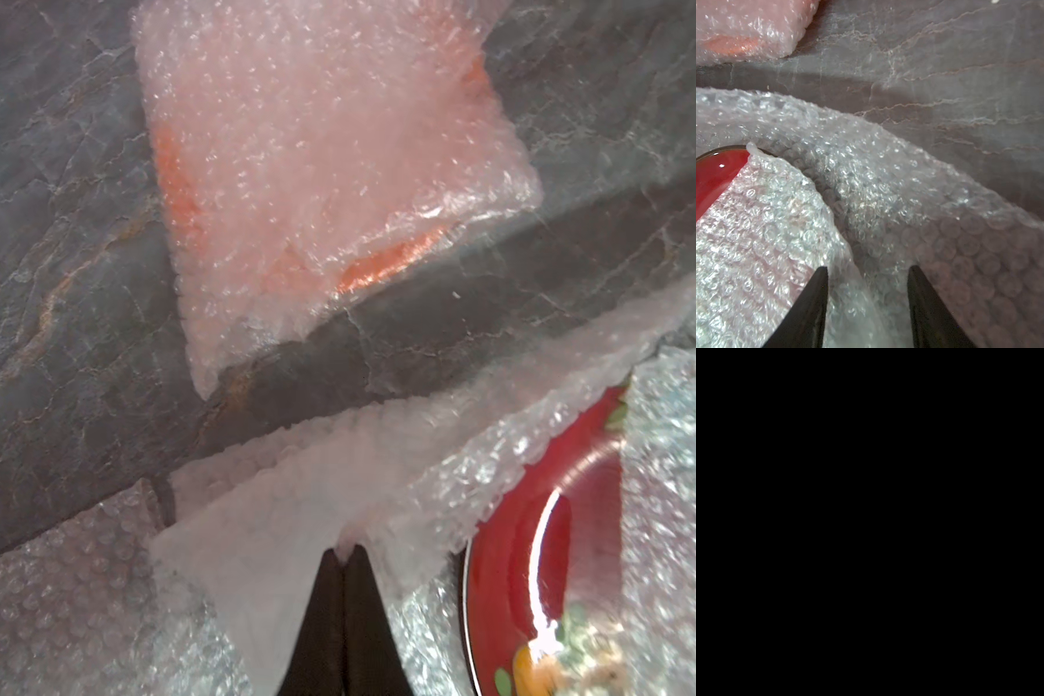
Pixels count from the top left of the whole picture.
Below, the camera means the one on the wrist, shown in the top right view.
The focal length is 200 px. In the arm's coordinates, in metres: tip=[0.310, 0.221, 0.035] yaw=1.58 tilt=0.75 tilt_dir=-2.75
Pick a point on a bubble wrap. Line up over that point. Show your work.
Bubble wrap: at (774, 226)
Going straight down, the gripper lands at: (876, 269)
Gap right in the image ≈ -0.056 m
Gap up in the image ≈ 0.022 m
Image right, in the arm's axes = (cos(yaw), sin(yaw)) = (cos(1.58), sin(1.58)) = (-0.009, 1.000)
Image up, in the arm's axes = (-sin(yaw), cos(yaw)) = (-1.000, -0.009)
Move = gap right · image right + gap up · image up = -0.056 · (-0.009, 1.000) + 0.022 · (-1.000, -0.009) = (-0.021, -0.056) m
Target = tip + move = (0.310, 0.221) + (-0.021, -0.056) = (0.289, 0.165) m
Distance to move = √((-0.021)² + (-0.056)²) = 0.060 m
Lined up already (within 0.02 m)? 0.060 ≥ 0.02, so no
